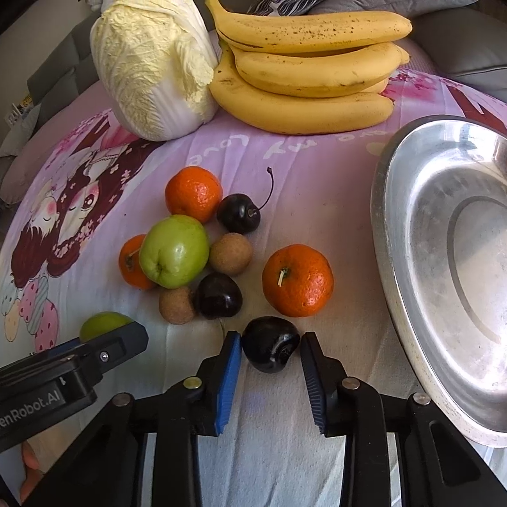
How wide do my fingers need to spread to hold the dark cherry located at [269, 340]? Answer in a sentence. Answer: It measures about 2.6 centimetres.
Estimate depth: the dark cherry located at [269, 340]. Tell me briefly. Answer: 10.9 centimetres.
